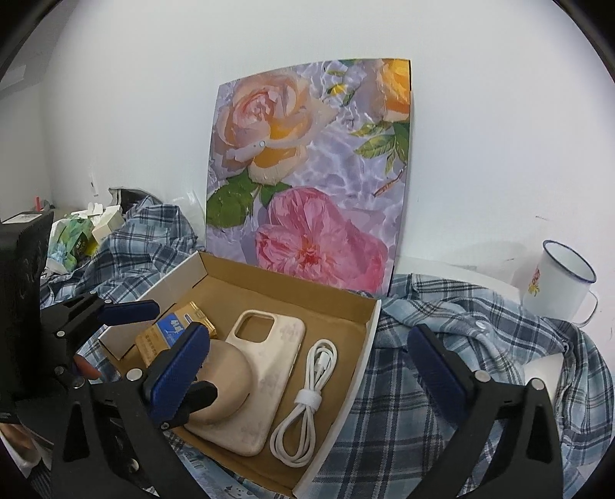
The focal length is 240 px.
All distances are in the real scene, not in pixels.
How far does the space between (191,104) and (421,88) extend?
41.6 centimetres

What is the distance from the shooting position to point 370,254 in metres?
0.265

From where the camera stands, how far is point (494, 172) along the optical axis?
0.247m

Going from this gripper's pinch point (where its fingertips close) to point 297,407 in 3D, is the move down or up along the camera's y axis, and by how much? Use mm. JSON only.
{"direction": "down", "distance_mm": 79}

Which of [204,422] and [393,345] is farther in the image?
[393,345]

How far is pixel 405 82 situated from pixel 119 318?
1.210 feet

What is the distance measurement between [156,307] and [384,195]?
0.254m

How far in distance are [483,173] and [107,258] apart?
2.059 feet

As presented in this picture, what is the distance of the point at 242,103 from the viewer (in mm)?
292

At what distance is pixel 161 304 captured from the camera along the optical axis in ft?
0.816

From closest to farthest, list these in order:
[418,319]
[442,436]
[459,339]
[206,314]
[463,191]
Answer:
[442,436] → [459,339] → [418,319] → [206,314] → [463,191]

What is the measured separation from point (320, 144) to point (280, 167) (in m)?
0.062

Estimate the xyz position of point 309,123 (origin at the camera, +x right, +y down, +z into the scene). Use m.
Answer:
(0.004, -0.163, 0.259)

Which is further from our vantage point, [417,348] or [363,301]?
[363,301]

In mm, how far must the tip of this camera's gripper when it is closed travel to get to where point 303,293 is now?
121

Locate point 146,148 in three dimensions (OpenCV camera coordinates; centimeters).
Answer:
(-41.1, -27.6, 45.7)

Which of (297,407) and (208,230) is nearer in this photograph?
(297,407)

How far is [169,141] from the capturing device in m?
0.422

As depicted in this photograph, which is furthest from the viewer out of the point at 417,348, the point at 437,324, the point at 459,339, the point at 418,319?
the point at 418,319

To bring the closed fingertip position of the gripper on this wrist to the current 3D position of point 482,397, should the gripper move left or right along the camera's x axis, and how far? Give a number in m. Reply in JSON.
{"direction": "right", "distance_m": 0.054}

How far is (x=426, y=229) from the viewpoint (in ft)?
1.089

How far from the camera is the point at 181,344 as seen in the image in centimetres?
8.4

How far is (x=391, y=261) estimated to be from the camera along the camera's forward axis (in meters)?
0.256

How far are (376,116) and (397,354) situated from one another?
25.2 centimetres

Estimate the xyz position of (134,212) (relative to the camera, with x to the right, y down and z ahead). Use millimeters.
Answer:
(-408, -105, 445)

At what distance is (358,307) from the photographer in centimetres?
22.7

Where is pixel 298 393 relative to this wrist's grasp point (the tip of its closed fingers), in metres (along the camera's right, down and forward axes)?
(-0.007, 0.072, 0.035)
